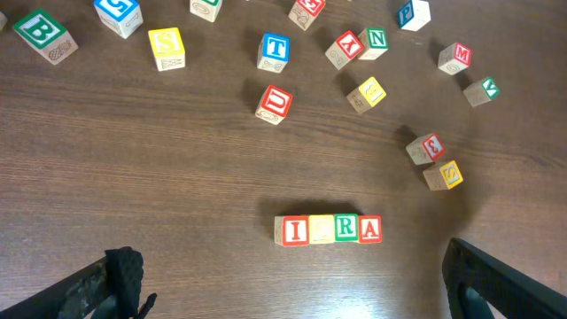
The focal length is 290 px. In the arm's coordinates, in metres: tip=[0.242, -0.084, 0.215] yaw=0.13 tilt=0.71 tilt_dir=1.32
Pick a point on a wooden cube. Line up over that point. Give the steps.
Wooden cube: at (166, 41)
Going straight down, the gripper lands at: (217, 230)
Error right in the picture ≈ -0.066 m
Error up in the picture ≈ 0.191 m
Picture right, in the arm's axes = (cos(yaw), sin(yaw)) = (cos(0.13), sin(0.13)) = (0.992, 0.130)
Picture up, in the arm's axes = (-sin(yaw), cos(yaw)) = (-0.130, 0.992)
Move = error right × picture right + error up × picture up = -0.066 × (0.992, 0.130) + 0.191 × (-0.130, 0.992) = (-0.090, 0.181) m
New position = tip + move = (0.242, -0.084) + (-0.090, 0.181) = (0.152, 0.097) m
Length of the move = √((-0.090)² + 0.181²) = 0.202 m
Lined up before the move (within 0.02 m)? 0.202 ≥ 0.02, so no
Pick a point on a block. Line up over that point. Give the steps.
Block: at (40, 30)
Going straight down, the gripper lands at: (217, 230)
Error right in the picture ≈ -0.171 m
Error up in the picture ≈ 0.179 m
Picture right, in the arm's axes = (cos(yaw), sin(yaw)) = (cos(0.13), sin(0.13)) = (0.992, 0.130)
Picture up, in the arm's axes = (-sin(yaw), cos(yaw)) = (-0.130, 0.992)
Move = error right × picture right + error up × picture up = -0.171 × (0.992, 0.130) + 0.179 × (-0.130, 0.992) = (-0.193, 0.155) m
New position = tip + move = (0.242, -0.084) + (-0.193, 0.155) = (0.049, 0.071) m
Length of the move = √((-0.193)² + 0.155²) = 0.248 m
Lined up before the move (within 0.02 m)? 0.248 ≥ 0.02, so no
